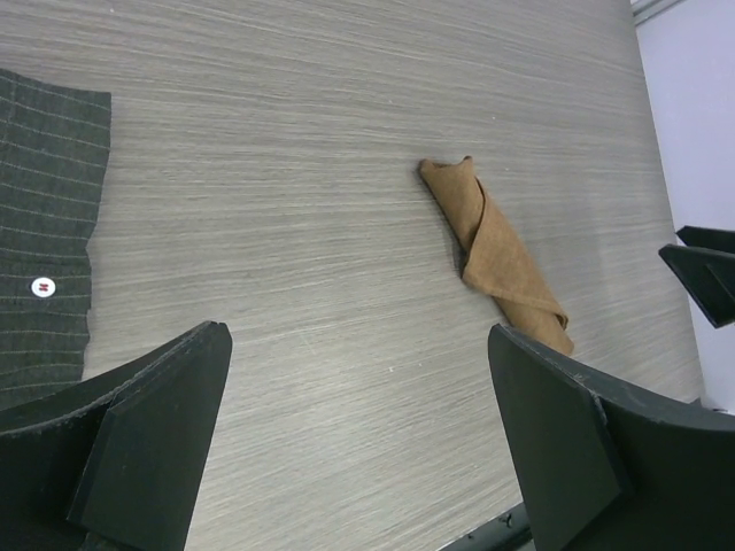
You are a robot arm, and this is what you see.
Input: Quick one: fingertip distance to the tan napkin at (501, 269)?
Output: The gap is 34.9 cm.
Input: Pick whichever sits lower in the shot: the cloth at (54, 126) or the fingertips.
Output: In the shot, the fingertips appear lower than the cloth at (54, 126).
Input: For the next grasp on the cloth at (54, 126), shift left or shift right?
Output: Left.
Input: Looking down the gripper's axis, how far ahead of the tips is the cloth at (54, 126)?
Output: 15.0 cm or so.
